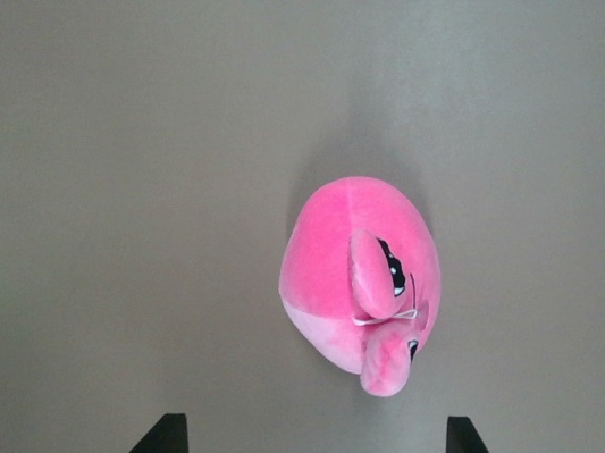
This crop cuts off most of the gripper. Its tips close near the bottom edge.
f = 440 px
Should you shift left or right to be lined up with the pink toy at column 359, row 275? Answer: right
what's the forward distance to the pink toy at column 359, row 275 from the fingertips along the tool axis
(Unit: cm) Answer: 15.4
